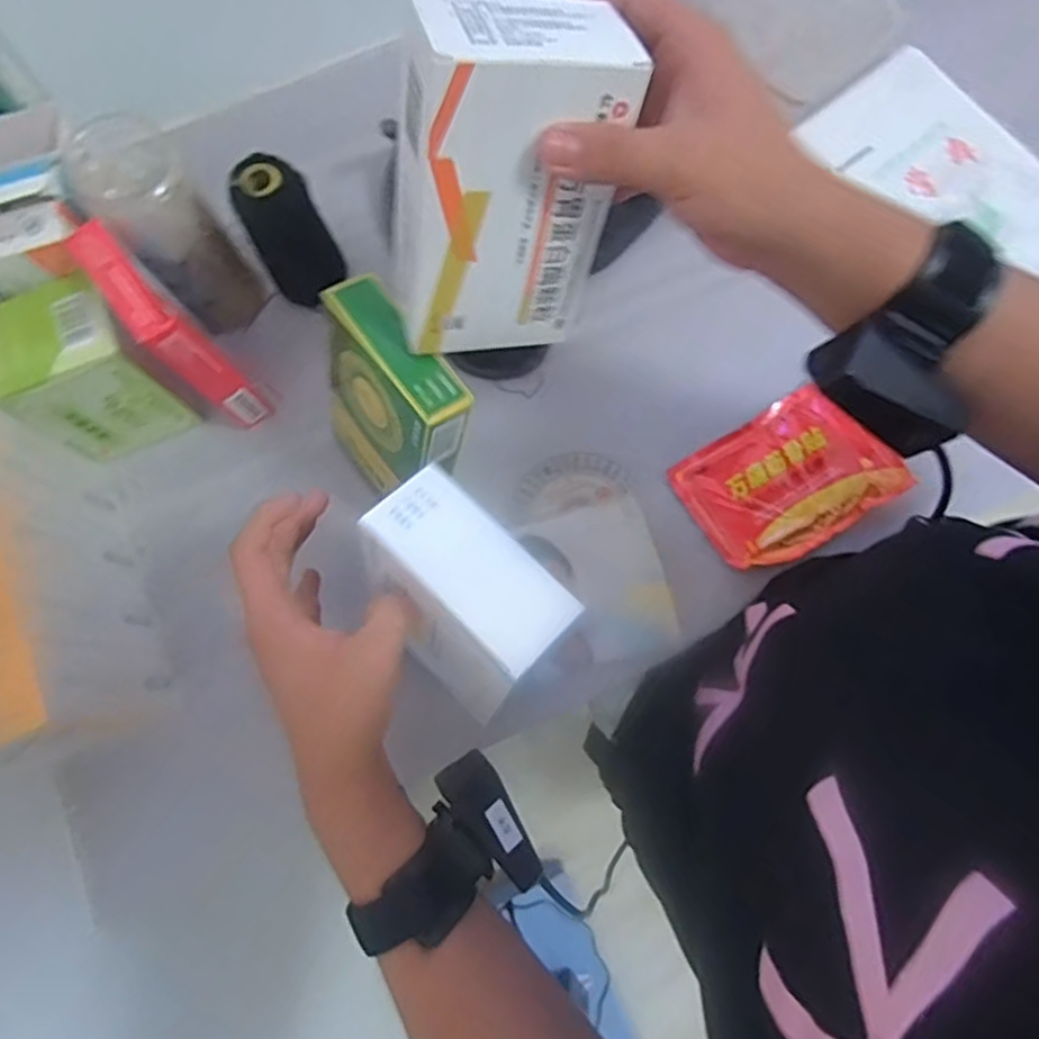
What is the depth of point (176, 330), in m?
0.438
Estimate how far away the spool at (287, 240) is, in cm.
49.3
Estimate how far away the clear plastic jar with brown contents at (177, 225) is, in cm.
46.9
